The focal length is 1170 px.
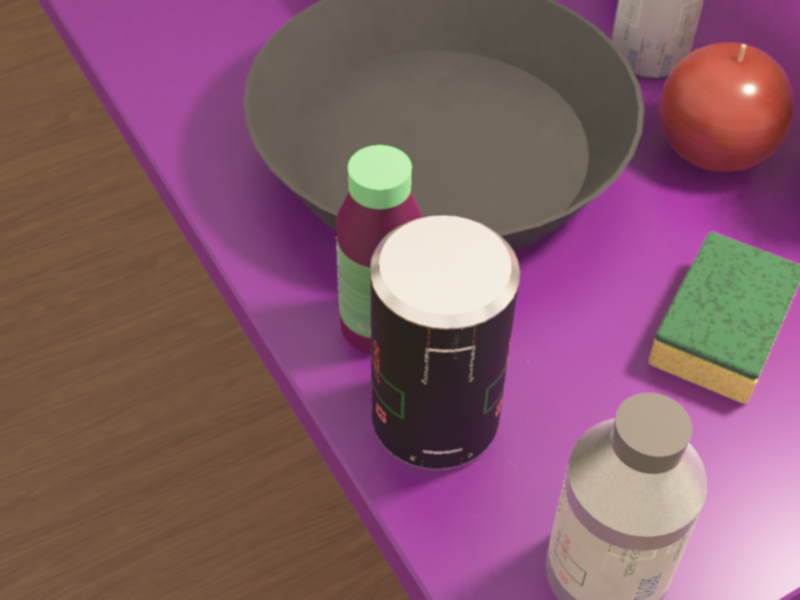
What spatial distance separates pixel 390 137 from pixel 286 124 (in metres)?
0.066

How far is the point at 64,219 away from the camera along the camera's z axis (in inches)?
66.57

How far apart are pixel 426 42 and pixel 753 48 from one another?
217mm

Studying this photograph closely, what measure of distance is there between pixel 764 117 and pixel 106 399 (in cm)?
102.5

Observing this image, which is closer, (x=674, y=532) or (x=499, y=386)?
(x=674, y=532)

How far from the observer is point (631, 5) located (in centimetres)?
75.4

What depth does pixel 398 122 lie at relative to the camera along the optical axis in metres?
0.752

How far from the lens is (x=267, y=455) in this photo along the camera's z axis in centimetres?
144.1

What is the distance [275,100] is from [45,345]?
36.18 inches

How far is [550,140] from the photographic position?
29.26 inches

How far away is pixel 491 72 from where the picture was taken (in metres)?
0.785

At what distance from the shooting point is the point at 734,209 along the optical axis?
28.03 inches

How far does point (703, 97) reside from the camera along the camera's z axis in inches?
26.94

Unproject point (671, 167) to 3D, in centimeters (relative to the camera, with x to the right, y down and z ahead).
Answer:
(17.0, -8.3, 73.5)

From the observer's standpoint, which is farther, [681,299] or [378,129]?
[378,129]

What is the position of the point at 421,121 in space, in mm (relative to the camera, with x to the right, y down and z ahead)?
(14, -114, 753)

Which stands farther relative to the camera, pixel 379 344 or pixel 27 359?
pixel 27 359
